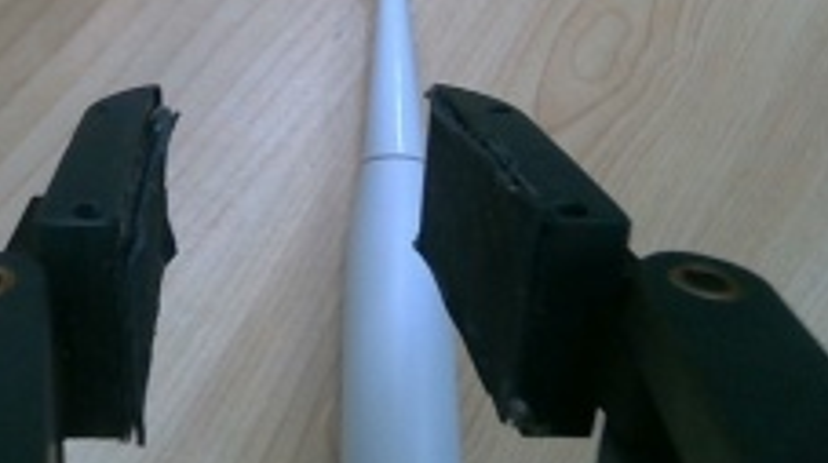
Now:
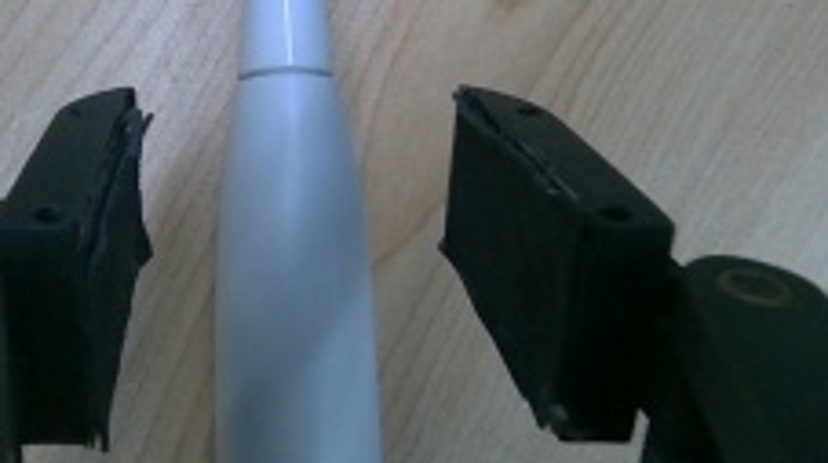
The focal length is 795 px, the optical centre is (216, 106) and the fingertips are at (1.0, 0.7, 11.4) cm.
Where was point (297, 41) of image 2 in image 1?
[404, 135]
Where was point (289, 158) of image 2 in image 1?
[398, 214]
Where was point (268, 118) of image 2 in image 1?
[380, 192]
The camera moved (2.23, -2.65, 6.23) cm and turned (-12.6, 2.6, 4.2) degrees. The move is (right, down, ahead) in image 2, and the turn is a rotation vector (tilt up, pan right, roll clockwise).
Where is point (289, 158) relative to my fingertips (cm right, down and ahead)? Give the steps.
In image 1: (398, 214)
Lens distortion: small
With the camera's turn undone = (398, 214) rotated by (12.6, -2.6, -4.2) degrees = (361, 26)
Parallax in y = 26 − 158 = -132 px
Pixels from centre = 26 − 106 = -80 px
Depth = (focal length × move down − pixels from centre × move ahead) / parallax = (795 × (-2.65) − (-80) × 6.23) / (-132) = (-2106.75 − (-498.4)) / (-132) = -1608.35 / (-132) = 12.2 cm
Right of the camera = (x − centre x) × depth / focal length = (289 − 216) × 12.2 / 795 = 1.1 cm
Down from the camera = (y − centre y) × depth / focal length = (158 − 106) × 12.2 / 795 = 0.8 cm
Offset = (right, down, depth) − fingertips = (1.1, 0.8, 12.2) − (1.0, 0.7, 11.4) = (0.1, 0.1, 0.8) cm
Would the fingertips close on that exact spot? maybe
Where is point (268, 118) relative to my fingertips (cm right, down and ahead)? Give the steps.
In image 1: (380, 192)
Lens distortion: small
With the camera's turn undone = (380, 192) rotated by (12.6, -2.6, -4.2) degrees = (342, 6)
Parallax in y = 6 − 118 = -112 px
Pixels from centre = 6 − 106 = -100 px
Depth = (focal length × move down − pixels from centre × move ahead) / parallax = (795 × (-2.65) − (-100) × 6.23) / (-112) = (-2106.75 − (-623)) / (-112) = -1483.75 / (-112) = 13.2 cm
Right of the camera = (x − centre x) × depth / focal length = (268 − 216) × 13.2 / 795 = 0.9 cm
Down from the camera = (y − centre y) × depth / focal length = (118 − 106) × 13.2 / 795 = 0.2 cm
Offset = (right, down, depth) − fingertips = (0.9, 0.2, 13.2) − (1.0, 0.7, 11.4) = (-0.1, -0.5, 1.8) cm
Would the fingertips close on that exact spot? no
